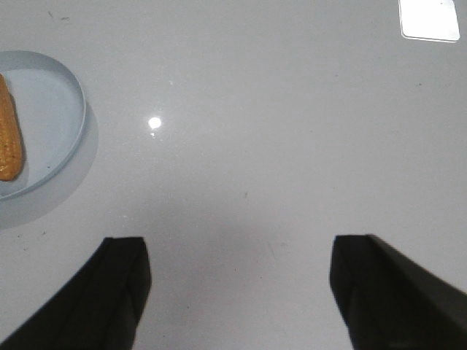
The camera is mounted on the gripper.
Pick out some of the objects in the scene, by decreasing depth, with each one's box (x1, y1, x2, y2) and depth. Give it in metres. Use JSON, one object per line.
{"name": "white square object", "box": [399, 0, 460, 42], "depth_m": 0.472}
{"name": "light blue plate", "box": [0, 51, 85, 201], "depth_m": 0.413}

